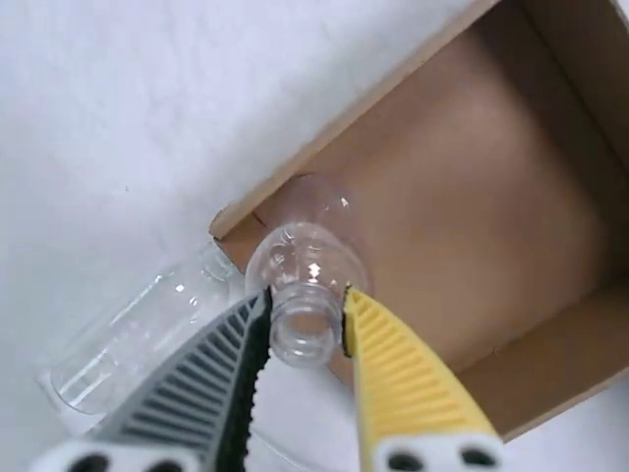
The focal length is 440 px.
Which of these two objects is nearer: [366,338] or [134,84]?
[366,338]

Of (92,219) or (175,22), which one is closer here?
(175,22)

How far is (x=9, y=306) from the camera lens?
243mm

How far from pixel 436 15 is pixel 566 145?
86 millimetres

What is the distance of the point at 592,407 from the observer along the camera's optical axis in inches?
9.67

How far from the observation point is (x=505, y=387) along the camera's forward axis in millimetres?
213

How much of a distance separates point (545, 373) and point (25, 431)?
290 mm

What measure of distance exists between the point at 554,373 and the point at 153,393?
18.5 cm

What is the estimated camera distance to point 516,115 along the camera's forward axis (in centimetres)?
20.8

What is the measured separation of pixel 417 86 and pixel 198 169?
0.368 feet

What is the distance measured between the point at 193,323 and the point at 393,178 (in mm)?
131

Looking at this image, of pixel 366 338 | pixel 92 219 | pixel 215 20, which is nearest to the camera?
pixel 366 338

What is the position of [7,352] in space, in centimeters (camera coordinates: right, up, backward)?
(-17.4, -6.5, -25.0)

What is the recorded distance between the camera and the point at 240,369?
0.100 metres

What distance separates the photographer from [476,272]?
22.6 cm

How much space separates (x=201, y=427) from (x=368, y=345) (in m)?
0.045

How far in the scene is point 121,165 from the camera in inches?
8.66

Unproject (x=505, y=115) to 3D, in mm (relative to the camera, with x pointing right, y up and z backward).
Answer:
(89, 57, -209)

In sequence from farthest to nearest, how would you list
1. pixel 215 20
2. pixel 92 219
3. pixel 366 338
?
1. pixel 92 219
2. pixel 215 20
3. pixel 366 338

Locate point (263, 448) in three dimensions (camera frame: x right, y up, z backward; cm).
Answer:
(-3.0, -12.4, -26.1)

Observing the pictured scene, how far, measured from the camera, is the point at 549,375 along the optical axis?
0.205 m

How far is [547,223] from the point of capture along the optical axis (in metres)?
0.219
